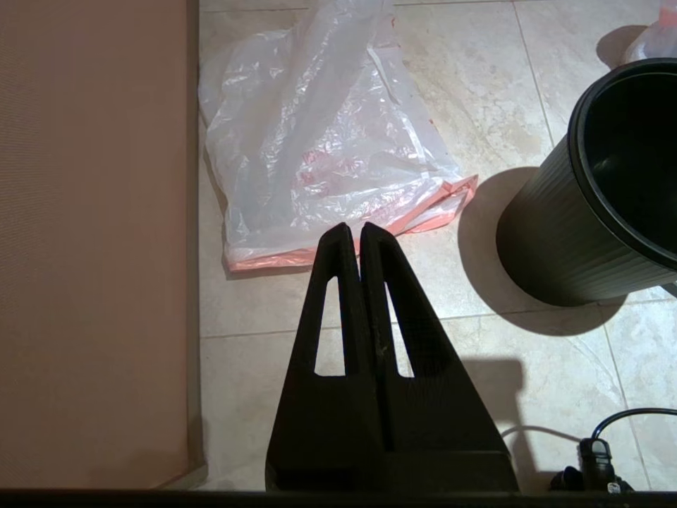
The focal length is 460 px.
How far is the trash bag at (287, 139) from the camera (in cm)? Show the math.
True size ≈ 37.4 cm
Edge pixels: (211, 162), (422, 100)
Apparent size = √((422 − 211)² + (162 − 100)²) = 220 px
Depth = focal length × true size ÷ apparent size = 460 × 37.4 ÷ 220 = 78.2 cm
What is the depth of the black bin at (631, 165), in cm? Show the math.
True size ≈ 25.6 cm
Edge pixels: (631, 64), (631, 291)
Apparent size = 291 − 64 = 227 px
Depth = focal length × true size ÷ apparent size = 460 × 25.6 ÷ 227 = 51.9 cm
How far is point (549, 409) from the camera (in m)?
0.65
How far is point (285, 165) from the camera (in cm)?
69.4
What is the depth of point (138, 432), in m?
0.45
